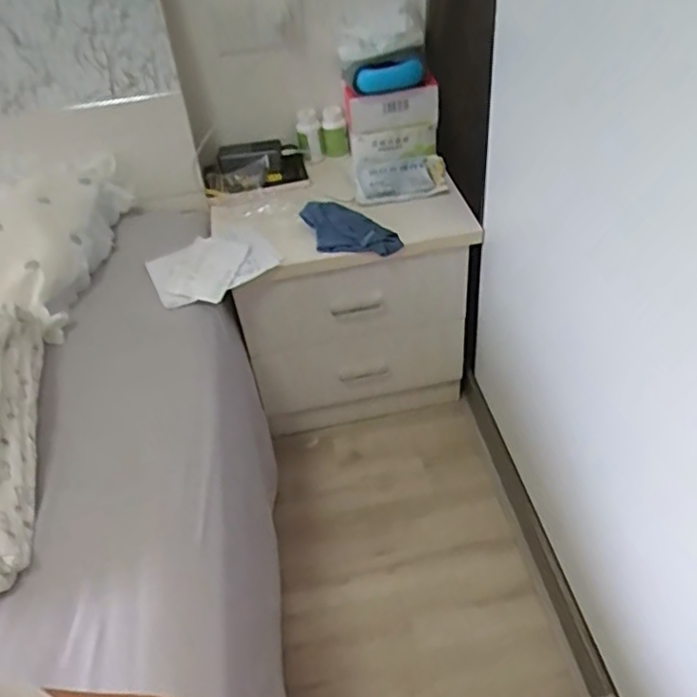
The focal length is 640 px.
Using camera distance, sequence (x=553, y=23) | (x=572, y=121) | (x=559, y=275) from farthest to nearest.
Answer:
(x=559, y=275) → (x=572, y=121) → (x=553, y=23)

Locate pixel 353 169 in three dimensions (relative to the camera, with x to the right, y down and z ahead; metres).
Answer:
(0.011, -0.368, 1.305)

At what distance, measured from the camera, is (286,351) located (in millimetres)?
1273

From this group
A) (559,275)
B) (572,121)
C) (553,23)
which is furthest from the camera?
(559,275)

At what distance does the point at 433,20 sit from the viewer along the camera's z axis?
118.0 centimetres

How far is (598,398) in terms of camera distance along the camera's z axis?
127.0 centimetres

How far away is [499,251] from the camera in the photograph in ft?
3.853

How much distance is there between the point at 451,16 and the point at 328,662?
1.175 meters

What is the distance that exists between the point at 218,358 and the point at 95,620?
445 mm

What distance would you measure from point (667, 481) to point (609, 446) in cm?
11.9

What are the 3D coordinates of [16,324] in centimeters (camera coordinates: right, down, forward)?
(-47.3, -3.5, 90.7)

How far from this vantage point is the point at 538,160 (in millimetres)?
1076

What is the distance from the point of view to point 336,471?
136.0cm

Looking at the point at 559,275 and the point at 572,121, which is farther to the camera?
the point at 559,275

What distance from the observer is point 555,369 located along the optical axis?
1.290m

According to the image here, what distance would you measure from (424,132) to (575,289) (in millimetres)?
433

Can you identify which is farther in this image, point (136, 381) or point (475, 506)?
point (475, 506)

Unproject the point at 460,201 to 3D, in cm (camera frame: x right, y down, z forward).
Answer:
(21.5, -28.1, 122.0)

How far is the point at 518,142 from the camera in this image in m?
1.041

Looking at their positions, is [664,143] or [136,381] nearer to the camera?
[136,381]

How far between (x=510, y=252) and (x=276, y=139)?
0.539 m

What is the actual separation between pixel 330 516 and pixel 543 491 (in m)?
0.424

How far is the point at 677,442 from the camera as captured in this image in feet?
3.919
